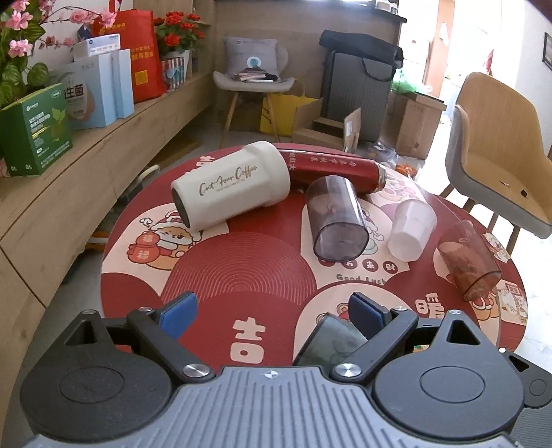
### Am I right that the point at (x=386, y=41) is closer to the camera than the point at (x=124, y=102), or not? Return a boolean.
False

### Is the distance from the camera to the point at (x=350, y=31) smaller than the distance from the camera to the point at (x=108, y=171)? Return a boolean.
False

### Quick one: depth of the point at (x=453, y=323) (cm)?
7.6

